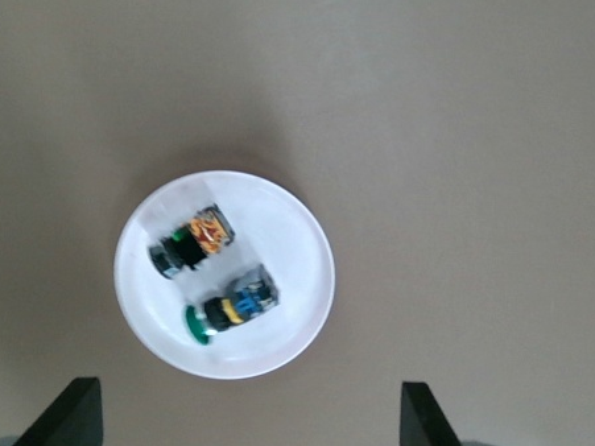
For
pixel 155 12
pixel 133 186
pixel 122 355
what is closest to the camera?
pixel 155 12

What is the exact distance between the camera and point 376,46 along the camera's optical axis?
0.402 metres

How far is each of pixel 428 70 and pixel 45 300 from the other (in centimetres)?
38.3

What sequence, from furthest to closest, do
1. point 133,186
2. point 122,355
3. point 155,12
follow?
point 122,355 → point 133,186 → point 155,12

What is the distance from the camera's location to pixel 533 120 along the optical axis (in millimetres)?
417

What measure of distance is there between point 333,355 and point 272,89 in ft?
0.786

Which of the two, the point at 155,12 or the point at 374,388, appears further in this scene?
the point at 374,388

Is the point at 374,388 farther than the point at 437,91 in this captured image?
Yes

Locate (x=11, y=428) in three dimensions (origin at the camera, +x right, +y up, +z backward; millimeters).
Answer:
(-269, -193, -477)

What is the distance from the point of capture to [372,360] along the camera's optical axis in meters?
0.464

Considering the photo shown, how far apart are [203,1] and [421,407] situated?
14.12 inches

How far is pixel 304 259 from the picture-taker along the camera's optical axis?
0.428 metres

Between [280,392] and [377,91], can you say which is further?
[280,392]

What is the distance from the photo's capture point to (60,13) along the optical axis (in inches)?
15.54

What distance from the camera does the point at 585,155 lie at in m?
0.423

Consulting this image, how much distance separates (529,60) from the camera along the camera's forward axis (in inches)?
15.96

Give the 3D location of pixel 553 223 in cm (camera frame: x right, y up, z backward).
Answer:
(21.8, 0.0, -43.7)

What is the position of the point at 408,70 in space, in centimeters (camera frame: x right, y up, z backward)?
(8.9, 12.2, -40.7)

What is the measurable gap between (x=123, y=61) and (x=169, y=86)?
4.2 cm

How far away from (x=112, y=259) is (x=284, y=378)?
0.186m

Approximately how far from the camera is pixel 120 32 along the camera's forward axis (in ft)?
1.308

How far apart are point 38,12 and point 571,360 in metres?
0.544

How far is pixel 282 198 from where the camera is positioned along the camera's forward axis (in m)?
0.418
